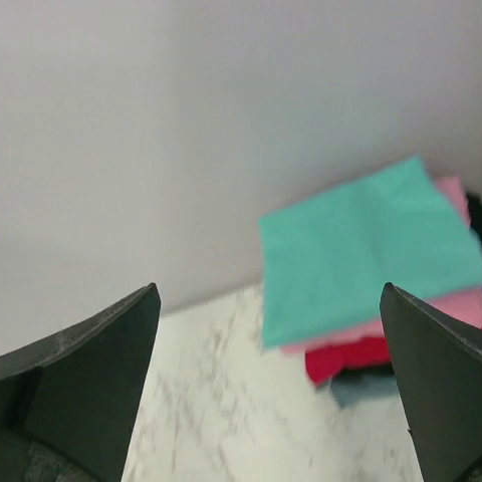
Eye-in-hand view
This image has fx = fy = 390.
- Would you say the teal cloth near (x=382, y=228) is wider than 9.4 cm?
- Yes.
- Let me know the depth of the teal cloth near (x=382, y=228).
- 45.2 cm.
